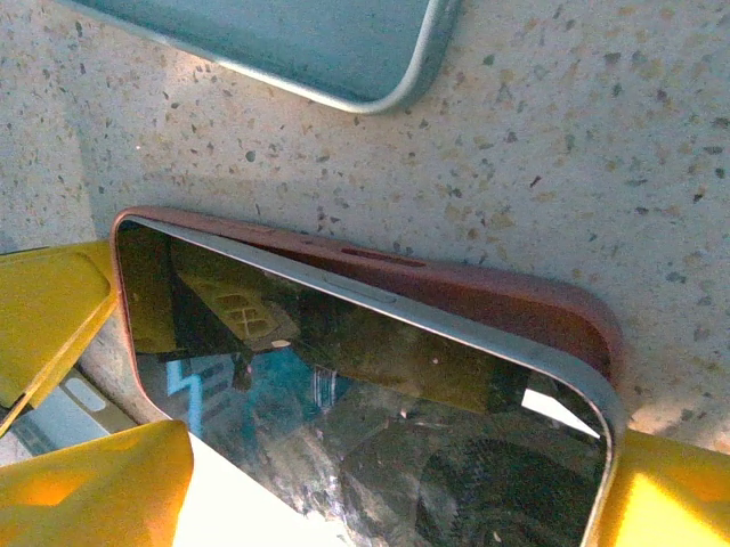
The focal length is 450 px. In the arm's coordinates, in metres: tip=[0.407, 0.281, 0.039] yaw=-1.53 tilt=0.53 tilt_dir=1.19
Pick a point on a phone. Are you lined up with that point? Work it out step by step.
Phone: pixel (341, 366)
Going straight down, the gripper lands at: (381, 434)
Error right in the picture: about -0.010 m
Error up in the picture: about 0.013 m
Picture right, in the arm's axes = (cos(yaw), sin(yaw)) = (cos(-1.53), sin(-1.53)) = (0.041, -0.999)
Picture up, in the arm's axes = (-sin(yaw), cos(yaw)) = (0.999, 0.041)
Move = error right * picture right + error up * picture up = -0.010 * (0.041, -0.999) + 0.013 * (0.999, 0.041) = (0.013, 0.011) m
New position = tip + move = (0.407, 0.281) + (0.013, 0.011) = (0.420, 0.292) m
Distance to move = sqrt(0.013^2 + 0.011^2) = 0.017 m
Lined up (within 0.02 m)? 0.017 < 0.02, so yes
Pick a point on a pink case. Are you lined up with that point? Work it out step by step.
Pink case: pixel (456, 291)
Going straight down, the gripper lands at: (381, 434)
Error right in the picture: about 0.012 m
Error up in the picture: about 0.031 m
Picture right, in the arm's axes = (cos(yaw), sin(yaw)) = (cos(-1.53), sin(-1.53)) = (0.041, -0.999)
Picture up, in the arm's axes = (-sin(yaw), cos(yaw)) = (0.999, 0.041)
Move = error right * picture right + error up * picture up = 0.012 * (0.041, -0.999) + 0.031 * (0.999, 0.041) = (0.031, -0.011) m
New position = tip + move = (0.407, 0.281) + (0.031, -0.011) = (0.438, 0.270) m
Distance to move = sqrt(0.031^2 + (-0.011)^2) = 0.033 m
Lined up (within 0.02 m)? 0.033 >= 0.02, so no
